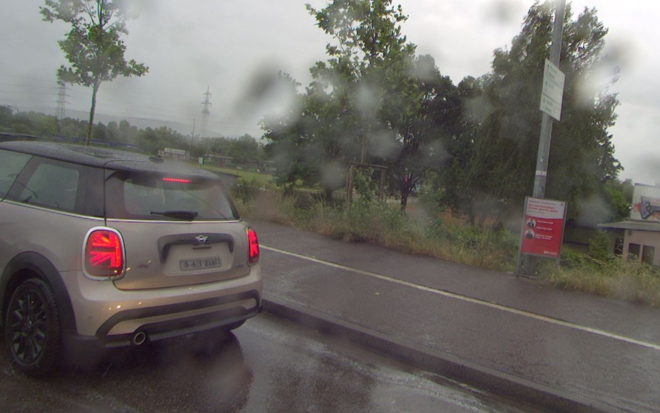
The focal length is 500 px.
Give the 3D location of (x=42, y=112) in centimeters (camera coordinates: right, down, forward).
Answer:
(-1175, -379, 2215)

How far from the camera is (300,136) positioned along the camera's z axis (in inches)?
1831

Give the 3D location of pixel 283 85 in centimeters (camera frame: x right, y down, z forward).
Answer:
(-392, -996, 4337)

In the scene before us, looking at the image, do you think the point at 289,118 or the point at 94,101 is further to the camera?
the point at 289,118

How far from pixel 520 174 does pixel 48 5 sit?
26.2m

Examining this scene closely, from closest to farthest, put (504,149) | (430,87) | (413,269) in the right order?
(413,269), (504,149), (430,87)

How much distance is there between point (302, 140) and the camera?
144 ft

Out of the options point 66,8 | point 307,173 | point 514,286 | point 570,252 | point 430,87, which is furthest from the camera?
point 307,173

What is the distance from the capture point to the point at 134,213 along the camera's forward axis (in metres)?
3.57

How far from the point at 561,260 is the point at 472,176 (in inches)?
1090

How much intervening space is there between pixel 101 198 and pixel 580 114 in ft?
114

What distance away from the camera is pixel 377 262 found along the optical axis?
7.82 meters

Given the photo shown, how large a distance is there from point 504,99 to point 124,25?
24986 mm

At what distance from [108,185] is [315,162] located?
3857cm

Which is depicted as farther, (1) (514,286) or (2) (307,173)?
(2) (307,173)

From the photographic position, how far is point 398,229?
9702 mm

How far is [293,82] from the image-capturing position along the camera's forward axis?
143 feet

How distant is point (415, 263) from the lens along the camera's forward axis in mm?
8170

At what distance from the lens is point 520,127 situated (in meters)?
33.3

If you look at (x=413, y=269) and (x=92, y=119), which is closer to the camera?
(x=413, y=269)

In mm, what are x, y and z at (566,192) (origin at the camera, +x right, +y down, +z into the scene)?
(16024, -882, 32274)

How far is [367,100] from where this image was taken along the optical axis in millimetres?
10989

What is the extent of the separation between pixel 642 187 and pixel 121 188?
182 ft
